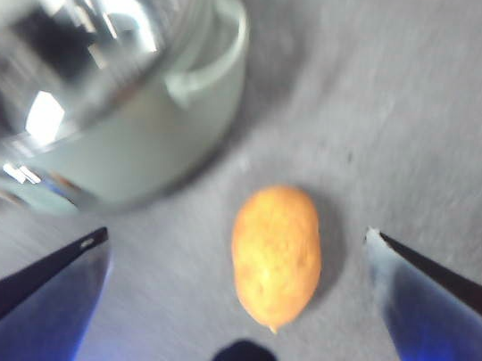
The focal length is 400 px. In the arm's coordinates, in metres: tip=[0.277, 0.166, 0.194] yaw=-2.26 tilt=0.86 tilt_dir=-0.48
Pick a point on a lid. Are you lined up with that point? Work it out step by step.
Lid: at (49, 68)
Where the gripper would land if lowered vertically: (283, 294)
Gap right in the image ≈ -0.215 m
Gap up in the image ≈ 0.213 m
Image right, in the arm's axes = (cos(yaw), sin(yaw)) = (cos(-2.26), sin(-2.26)) = (-0.636, -0.772)
Image up, in the arm's axes = (-sin(yaw), cos(yaw)) = (0.772, -0.636)
Move = gap right × image right + gap up × image up = -0.215 × (-0.636, -0.772) + 0.213 × (0.772, -0.636) = (0.301, 0.031) m
Goal = tip + move = (0.277, 0.166) + (0.301, 0.031) = (0.578, 0.197) m
Distance to move = √(0.301² + 0.031²) = 0.303 m
Lined up (within 0.02 m)? 0.303 ≥ 0.02, so no
